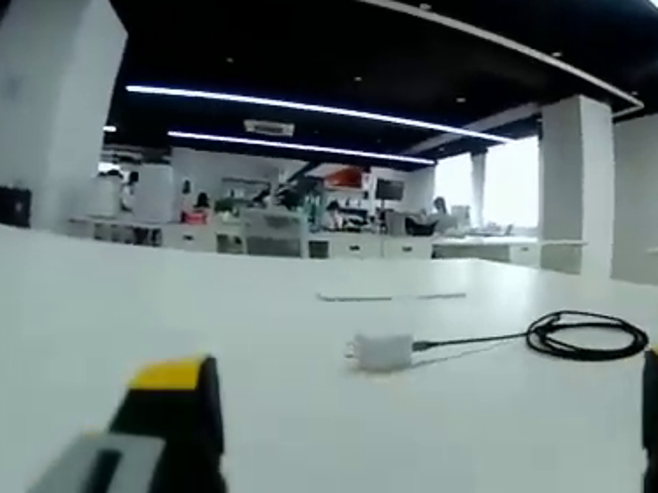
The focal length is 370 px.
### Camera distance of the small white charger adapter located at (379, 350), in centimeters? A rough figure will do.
34 centimeters.

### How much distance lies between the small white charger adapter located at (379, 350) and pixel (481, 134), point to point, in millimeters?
6070 millimeters.

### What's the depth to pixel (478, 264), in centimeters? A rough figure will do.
125 centimeters.

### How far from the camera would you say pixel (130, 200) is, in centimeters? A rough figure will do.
254 centimeters.

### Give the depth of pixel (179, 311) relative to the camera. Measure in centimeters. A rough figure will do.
50 centimeters.

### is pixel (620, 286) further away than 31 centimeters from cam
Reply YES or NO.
YES.

